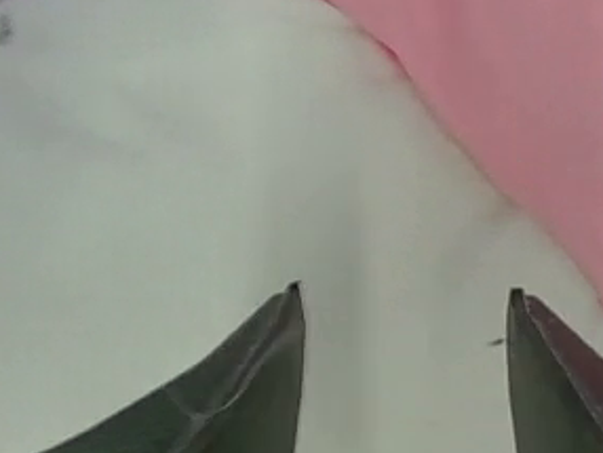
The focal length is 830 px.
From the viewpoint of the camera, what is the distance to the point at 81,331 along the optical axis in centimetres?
22.0

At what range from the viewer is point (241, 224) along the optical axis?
225 millimetres

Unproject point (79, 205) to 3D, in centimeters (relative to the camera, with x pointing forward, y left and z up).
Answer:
(22.4, 5.7, 0.6)

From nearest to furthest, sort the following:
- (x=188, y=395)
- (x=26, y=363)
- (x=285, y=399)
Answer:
(x=188, y=395)
(x=285, y=399)
(x=26, y=363)

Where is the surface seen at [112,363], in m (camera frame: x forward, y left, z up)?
(0.220, 0.047, -0.035)

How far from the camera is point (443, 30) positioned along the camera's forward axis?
0.788 feet

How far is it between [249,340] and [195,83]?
0.409 feet

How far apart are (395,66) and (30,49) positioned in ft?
0.338

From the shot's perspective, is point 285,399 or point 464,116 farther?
point 464,116

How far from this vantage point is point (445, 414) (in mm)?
233

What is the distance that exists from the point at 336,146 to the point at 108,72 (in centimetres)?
6.5

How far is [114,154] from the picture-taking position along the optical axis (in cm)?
22.6

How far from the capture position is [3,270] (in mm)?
219

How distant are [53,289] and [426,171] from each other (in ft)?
0.343

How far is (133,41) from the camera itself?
0.234 meters

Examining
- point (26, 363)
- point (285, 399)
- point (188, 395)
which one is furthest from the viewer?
point (26, 363)

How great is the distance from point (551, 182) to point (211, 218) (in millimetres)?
100

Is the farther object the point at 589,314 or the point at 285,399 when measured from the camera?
the point at 589,314

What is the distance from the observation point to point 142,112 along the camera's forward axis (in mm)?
228

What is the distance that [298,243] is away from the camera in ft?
0.740

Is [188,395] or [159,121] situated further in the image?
[159,121]

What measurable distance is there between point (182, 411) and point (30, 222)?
14.1cm

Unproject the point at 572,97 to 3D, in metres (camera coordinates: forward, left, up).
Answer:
(0.243, -0.083, 0.039)
